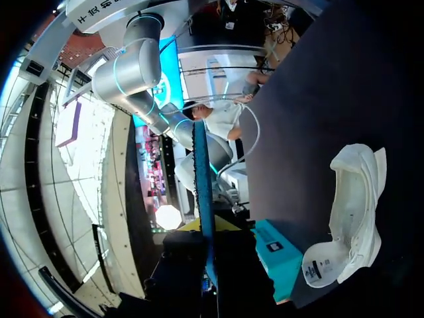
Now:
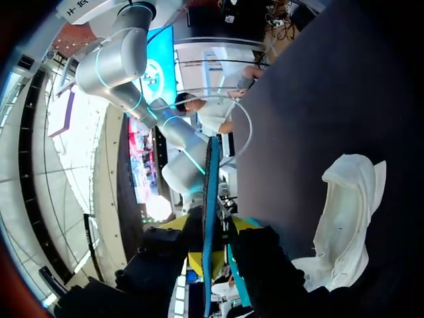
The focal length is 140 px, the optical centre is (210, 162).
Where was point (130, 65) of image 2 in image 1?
[148, 73]
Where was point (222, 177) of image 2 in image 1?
[231, 184]
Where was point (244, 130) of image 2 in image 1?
[252, 133]
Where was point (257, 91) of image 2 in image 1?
[264, 94]
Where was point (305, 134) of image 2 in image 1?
[311, 131]
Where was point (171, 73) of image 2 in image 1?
[177, 82]
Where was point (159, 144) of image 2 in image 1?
[166, 153]
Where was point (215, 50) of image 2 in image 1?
[218, 58]
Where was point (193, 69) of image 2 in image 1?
[197, 78]
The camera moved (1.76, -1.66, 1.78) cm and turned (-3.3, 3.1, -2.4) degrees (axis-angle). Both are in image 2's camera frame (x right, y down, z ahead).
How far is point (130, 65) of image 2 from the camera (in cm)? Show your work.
Same point in image 1: (148, 73)
Lens distortion: too large to triangulate
Depth ≈ 20.3 cm
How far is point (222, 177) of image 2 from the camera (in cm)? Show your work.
Same point in image 1: (231, 184)
Lens distortion: small
With the camera's turn undone = (231, 184) rotated by (3.3, -3.1, 2.4) degrees = (222, 176)
Parallax in y = 176 - 177 = -1 px, too small to triangulate
Depth ≈ 305.8 cm
